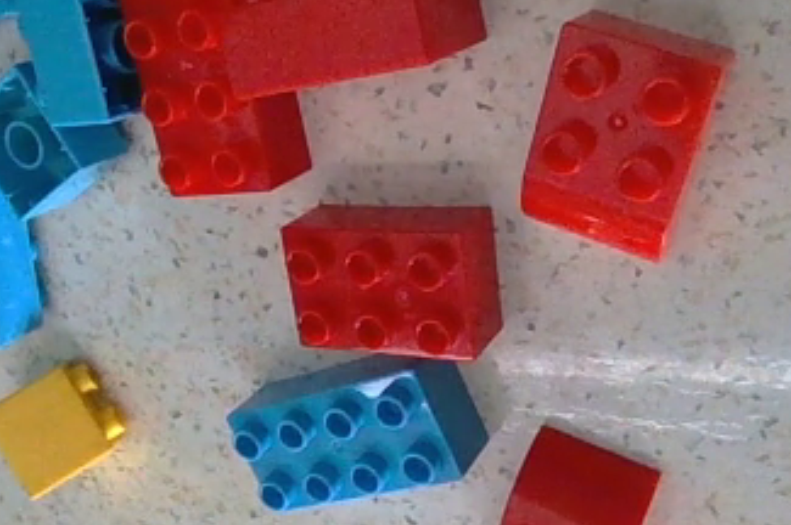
Q1. To move the little yellow brick at (54, 428) toward the frame edge it is already nearest, should the wrist yaw right or left?
A. right
B. left
A1. A.

Q2. Suppose a lens blur is added that grows stronger with distance from the camera. Which of the red block at (631, 88) or the little yellow brick at (54, 428) would be less blurred?
A. the little yellow brick
B. the red block
A2. B.

Q3. If a fog effect that thickens with distance were added to this image, which of the little yellow brick at (54, 428) or the red block at (631, 88) would stay more clearly visible?
A. the red block
B. the little yellow brick
A3. A.

Q4. To widen the gap between the little yellow brick at (54, 428) and the blue brick at (361, 428), which way in the picture should the little yellow brick at (54, 428) be slid, left or right?
A. left
B. right
A4. A.

Q5. If this photo were flipped top-to-bottom, would the blue brick at (361, 428) be to the right or left of the red block at (631, 88)?
A. left
B. right
A5. A.

